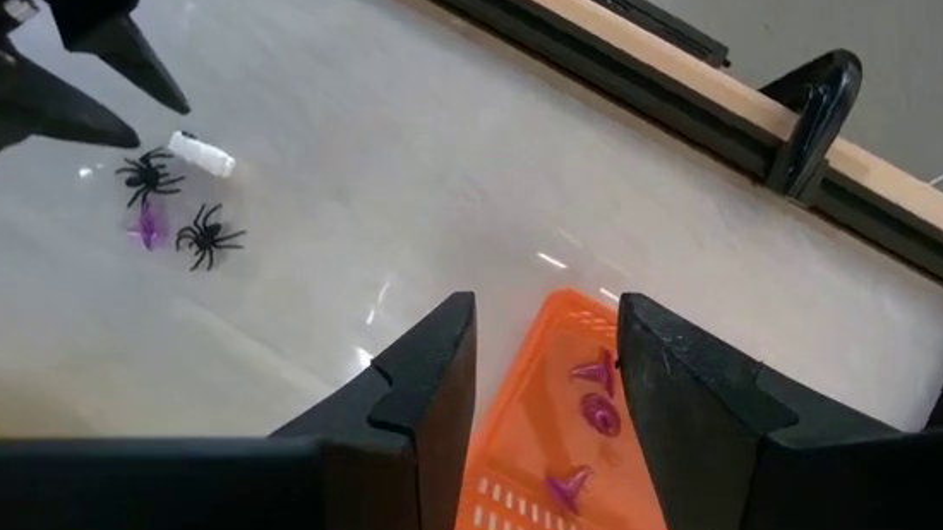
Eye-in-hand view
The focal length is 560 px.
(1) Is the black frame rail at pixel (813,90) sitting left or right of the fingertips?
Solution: right
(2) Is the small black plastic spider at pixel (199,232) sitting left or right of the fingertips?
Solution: left
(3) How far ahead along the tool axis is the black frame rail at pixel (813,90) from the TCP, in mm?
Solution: 184 mm
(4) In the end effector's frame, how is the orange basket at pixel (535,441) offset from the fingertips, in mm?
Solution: right 3 mm, down 141 mm, forward 127 mm
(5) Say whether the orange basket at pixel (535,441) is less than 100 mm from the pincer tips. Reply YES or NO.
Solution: NO
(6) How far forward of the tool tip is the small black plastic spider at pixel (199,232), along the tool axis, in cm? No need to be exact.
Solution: 17 cm
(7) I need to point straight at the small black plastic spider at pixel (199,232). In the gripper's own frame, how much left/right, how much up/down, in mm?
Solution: left 167 mm, down 45 mm
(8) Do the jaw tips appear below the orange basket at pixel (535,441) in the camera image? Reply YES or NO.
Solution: NO
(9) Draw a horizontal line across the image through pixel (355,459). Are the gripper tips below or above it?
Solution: above
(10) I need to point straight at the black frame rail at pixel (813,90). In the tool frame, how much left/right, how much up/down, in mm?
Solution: right 140 mm, up 24 mm
